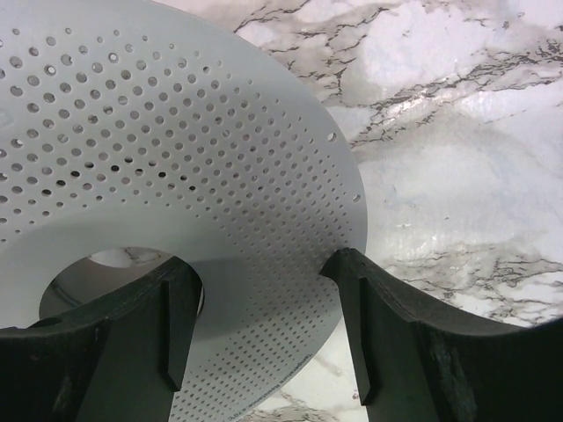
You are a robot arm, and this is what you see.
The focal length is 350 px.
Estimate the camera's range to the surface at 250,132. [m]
around 0.114 metres

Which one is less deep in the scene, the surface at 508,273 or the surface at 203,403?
the surface at 203,403

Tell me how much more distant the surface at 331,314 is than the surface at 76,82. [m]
around 0.076 metres

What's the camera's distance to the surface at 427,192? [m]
around 0.204 metres

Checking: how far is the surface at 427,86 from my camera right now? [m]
around 0.192 metres

